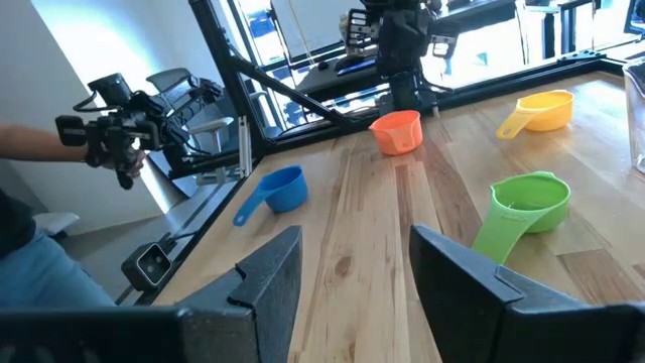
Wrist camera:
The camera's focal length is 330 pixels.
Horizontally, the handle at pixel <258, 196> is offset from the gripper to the left.
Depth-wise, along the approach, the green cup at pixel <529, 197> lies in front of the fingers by twenty-two centimetres.
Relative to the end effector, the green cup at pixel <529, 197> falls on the right.
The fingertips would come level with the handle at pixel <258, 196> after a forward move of thirty-six centimetres.
